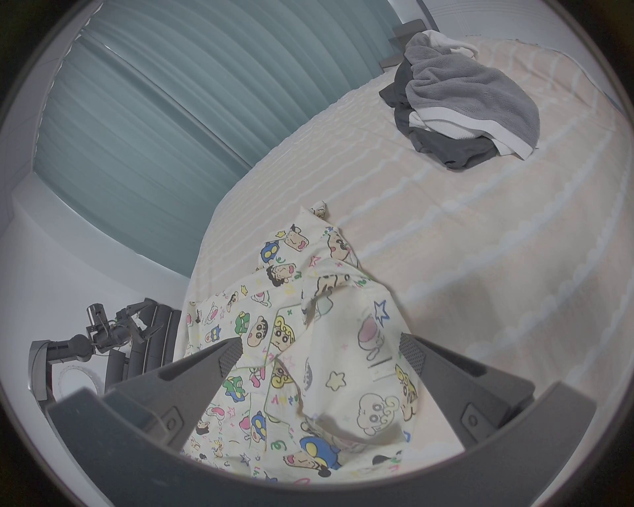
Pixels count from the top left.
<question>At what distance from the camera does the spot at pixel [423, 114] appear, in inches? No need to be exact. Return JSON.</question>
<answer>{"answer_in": 8}</answer>
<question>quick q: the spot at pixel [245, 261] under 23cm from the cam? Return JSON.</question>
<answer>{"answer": false}</answer>
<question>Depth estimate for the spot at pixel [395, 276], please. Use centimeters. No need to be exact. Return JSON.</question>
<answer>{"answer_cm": 18}</answer>
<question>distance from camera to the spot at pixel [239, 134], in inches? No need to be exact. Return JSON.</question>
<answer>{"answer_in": 40}</answer>
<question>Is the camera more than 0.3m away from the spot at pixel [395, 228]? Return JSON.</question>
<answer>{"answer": false}</answer>
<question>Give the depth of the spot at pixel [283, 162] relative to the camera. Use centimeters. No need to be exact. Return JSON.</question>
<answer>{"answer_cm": 66}</answer>
